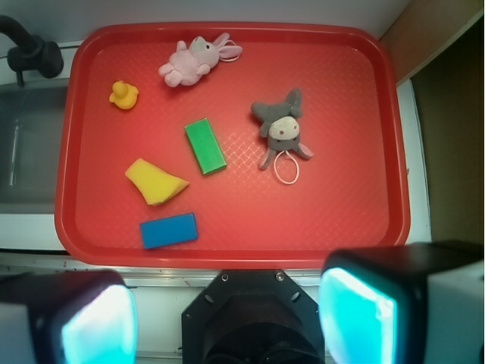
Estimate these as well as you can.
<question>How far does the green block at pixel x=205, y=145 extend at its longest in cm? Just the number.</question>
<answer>6.0</answer>
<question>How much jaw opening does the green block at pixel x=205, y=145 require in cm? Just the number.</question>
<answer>2.9</answer>
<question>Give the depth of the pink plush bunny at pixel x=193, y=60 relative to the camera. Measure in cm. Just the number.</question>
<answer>27.9</answer>
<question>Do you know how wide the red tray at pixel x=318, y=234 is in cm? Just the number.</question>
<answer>40.2</answer>
